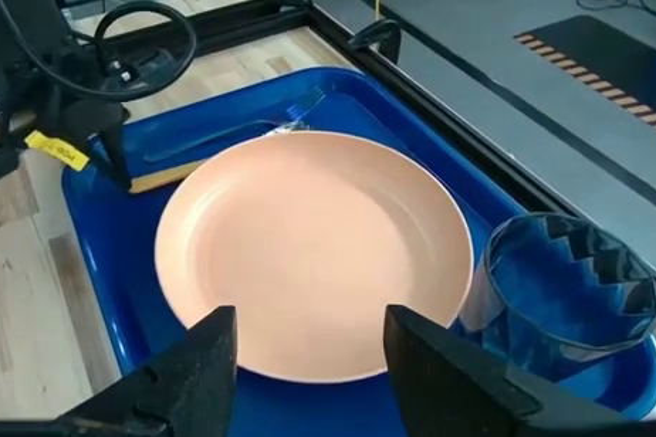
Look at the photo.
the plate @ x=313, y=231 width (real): 25.2cm.
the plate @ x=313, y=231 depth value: 40.7cm.
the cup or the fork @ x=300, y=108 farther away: The fork.
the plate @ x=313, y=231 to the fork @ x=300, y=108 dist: 18.6cm.
